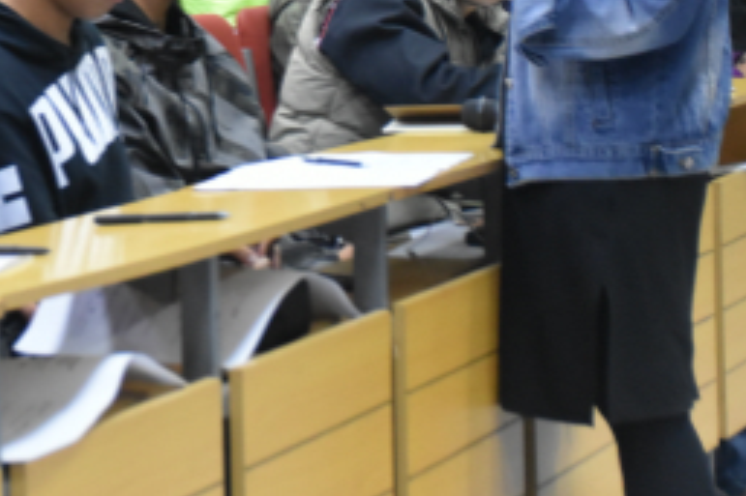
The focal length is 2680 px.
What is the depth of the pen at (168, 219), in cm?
319.9
